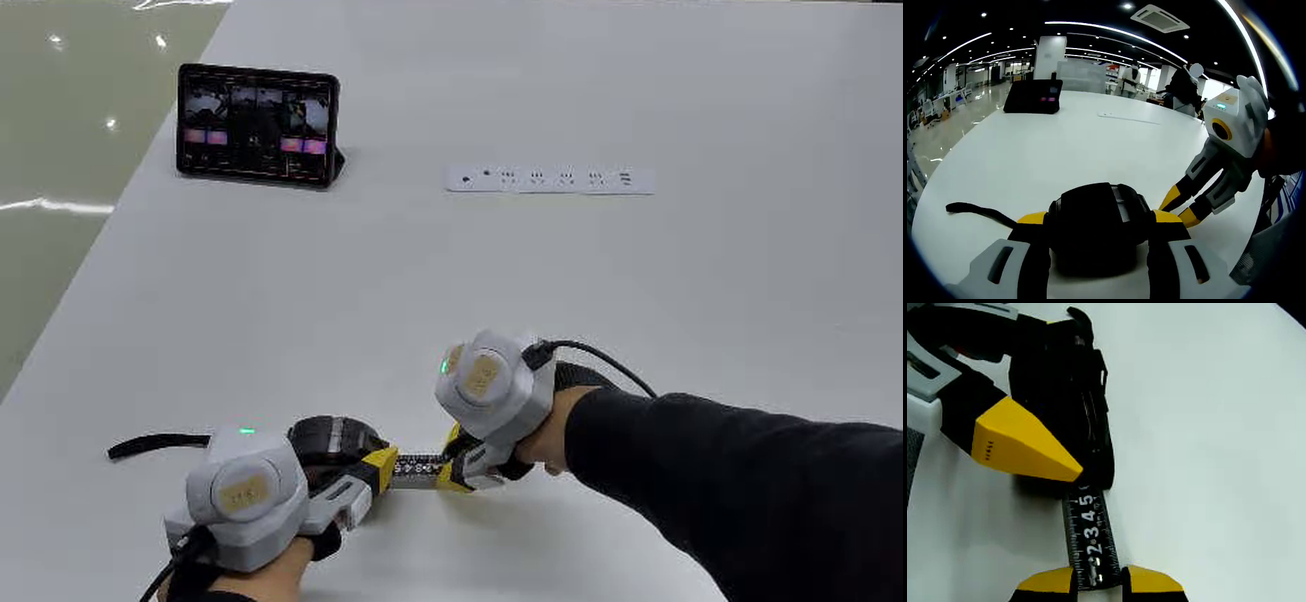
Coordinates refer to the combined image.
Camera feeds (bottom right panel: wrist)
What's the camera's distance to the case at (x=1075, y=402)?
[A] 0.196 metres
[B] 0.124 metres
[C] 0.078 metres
B
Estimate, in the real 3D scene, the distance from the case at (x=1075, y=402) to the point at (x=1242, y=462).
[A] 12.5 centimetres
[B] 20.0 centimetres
A
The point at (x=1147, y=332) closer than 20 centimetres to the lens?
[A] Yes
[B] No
B
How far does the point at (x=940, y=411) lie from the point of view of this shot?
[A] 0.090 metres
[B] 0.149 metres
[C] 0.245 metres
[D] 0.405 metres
A
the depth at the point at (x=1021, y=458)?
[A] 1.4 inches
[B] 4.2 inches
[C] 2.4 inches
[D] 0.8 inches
B
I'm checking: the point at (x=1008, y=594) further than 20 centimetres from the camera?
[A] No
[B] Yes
A
